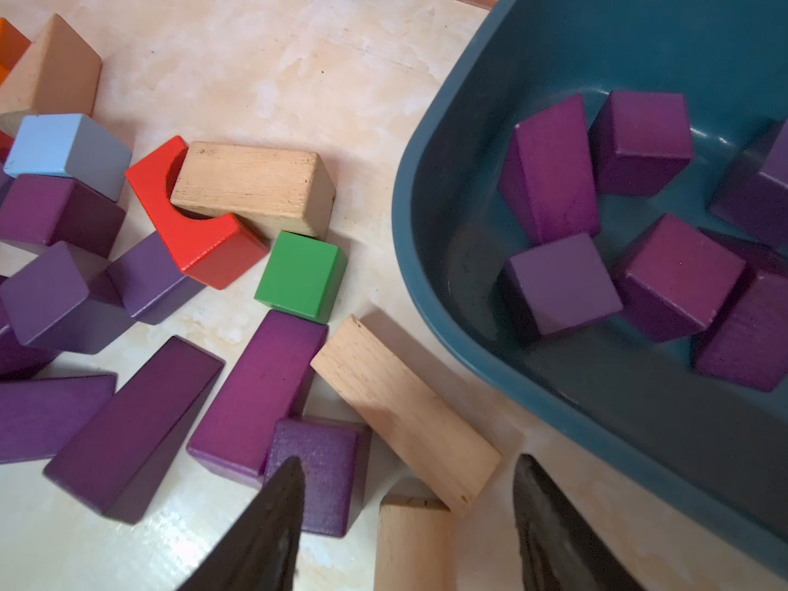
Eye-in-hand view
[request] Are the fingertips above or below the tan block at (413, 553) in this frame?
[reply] above
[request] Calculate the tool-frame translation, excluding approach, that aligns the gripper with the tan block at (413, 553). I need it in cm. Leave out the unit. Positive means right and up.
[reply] 0.2, -4.5
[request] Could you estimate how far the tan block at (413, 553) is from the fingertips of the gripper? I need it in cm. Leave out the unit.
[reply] 4.6
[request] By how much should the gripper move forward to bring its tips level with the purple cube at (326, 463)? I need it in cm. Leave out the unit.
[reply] 1.7
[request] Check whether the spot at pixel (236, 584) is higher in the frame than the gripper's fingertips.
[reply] no
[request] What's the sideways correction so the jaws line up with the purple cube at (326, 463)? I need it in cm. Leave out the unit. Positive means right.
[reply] -2.6
